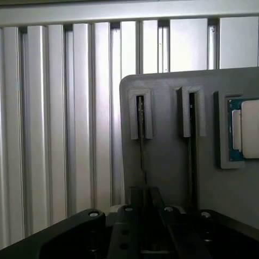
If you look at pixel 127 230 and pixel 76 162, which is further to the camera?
pixel 76 162

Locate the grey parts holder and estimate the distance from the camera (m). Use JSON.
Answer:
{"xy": [170, 178], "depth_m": 0.167}

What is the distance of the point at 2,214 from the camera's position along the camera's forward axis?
0.625 feet

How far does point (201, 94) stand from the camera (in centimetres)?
14.4

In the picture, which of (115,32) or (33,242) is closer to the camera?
(33,242)

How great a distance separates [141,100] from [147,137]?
0.026 meters

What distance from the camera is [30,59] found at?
185mm

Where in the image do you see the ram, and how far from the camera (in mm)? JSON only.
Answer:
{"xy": [141, 141], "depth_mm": 150}

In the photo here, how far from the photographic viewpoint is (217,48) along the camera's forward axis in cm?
17.3

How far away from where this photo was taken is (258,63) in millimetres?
171

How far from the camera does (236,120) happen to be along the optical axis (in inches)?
6.01

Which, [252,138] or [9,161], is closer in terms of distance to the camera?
[252,138]

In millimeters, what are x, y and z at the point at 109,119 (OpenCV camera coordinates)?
(-17, -9, 183)

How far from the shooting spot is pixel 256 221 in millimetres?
167

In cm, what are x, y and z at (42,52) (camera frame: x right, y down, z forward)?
(-7.6, -6.7, 18.4)

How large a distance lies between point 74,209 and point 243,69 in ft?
0.598

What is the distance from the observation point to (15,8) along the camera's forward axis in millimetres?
183

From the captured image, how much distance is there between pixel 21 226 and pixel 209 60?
219 mm

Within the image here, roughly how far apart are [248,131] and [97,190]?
0.128 metres
